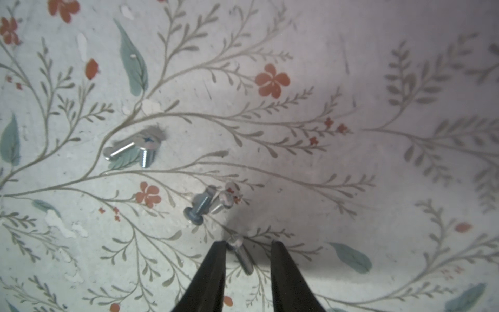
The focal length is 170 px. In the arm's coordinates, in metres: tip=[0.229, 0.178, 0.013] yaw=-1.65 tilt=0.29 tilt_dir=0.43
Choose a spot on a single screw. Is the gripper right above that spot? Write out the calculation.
Single screw: pixel (242, 255)
Going straight down, the gripper lands at: (249, 244)
Offset right in the image: about -0.005 m
Offset up in the image: about -0.006 m
Image right, in the arm's axes = (cos(yaw), sin(yaw)) = (cos(-1.65), sin(-1.65)) = (-0.079, -0.997)
Image up, in the arm's axes = (-sin(yaw), cos(yaw)) = (0.997, -0.079)
Move = offset right * image right + offset up * image up = -0.005 * (-0.079, -0.997) + (-0.006) * (0.997, -0.079) = (-0.006, 0.005) m
Target = tip + move = (0.229, 0.178) + (-0.006, 0.005) = (0.223, 0.183) m
Distance to move = sqrt((-0.006)^2 + 0.005^2) = 0.008 m
Lined up (within 0.02 m)? 0.008 < 0.02, so yes
